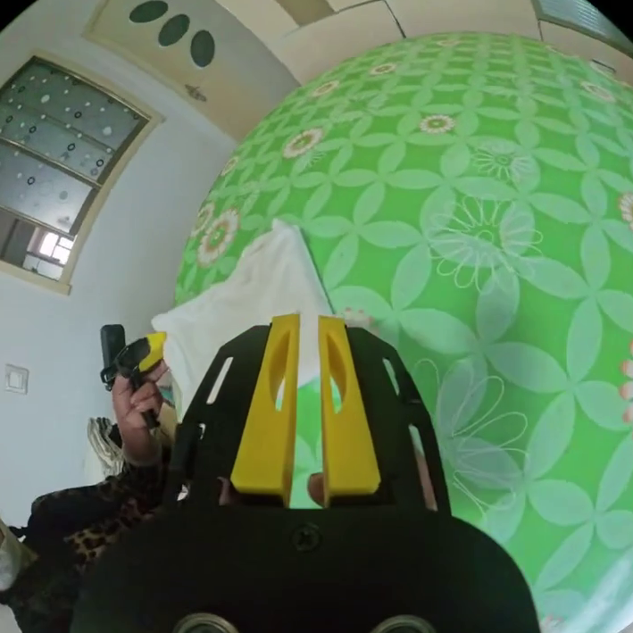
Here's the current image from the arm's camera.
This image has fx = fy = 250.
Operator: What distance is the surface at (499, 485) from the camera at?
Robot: 113 millimeters
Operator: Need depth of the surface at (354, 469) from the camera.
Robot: 59 millimeters
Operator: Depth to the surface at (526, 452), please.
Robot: 112 millimeters
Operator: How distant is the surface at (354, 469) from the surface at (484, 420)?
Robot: 130 millimeters
